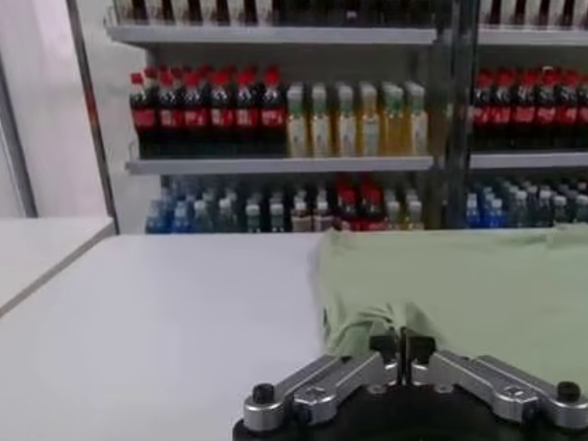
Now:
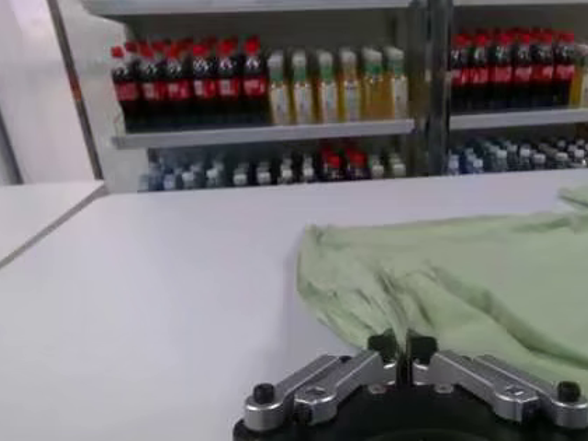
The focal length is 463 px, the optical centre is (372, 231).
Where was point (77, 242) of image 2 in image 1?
[77, 293]
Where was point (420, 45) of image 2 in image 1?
[442, 82]
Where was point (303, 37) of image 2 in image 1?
[323, 69]
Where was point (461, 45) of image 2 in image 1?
[483, 83]
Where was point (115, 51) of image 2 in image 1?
[135, 76]
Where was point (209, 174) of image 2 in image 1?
[221, 203]
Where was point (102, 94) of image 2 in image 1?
[119, 119]
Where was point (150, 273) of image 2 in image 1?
[154, 338]
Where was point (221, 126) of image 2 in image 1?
[237, 156]
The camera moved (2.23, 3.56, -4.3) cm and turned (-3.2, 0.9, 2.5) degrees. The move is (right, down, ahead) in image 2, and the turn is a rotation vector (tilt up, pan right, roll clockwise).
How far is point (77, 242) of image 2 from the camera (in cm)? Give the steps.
Match in image 1: (77, 293)
Lens distortion: small
Corrected for the turn = (77, 293) rotated by (3.2, -0.9, -2.5) degrees = (71, 280)
Shift in y = 280 - 242 = 38 px
Pixels from centre = 280 - 231 = 49 px
Depth = (focal length * move down - pixels from centre * move ahead) / shift = (463 * 3.56 - 49 * (-4.3)) / 38 = (1648.28 - (-210.7)) / 38 = 1858.98 / 38 = 48.9 cm
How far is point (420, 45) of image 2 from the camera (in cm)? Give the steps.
Match in image 1: (442, 82)
Lens distortion: small
Corrected for the turn = (442, 82) rotated by (3.2, -0.9, -2.5) degrees = (429, 50)
Shift in x = 429 - 420 = 9 px, too small to triangulate
Depth by eye: about 132.8 cm
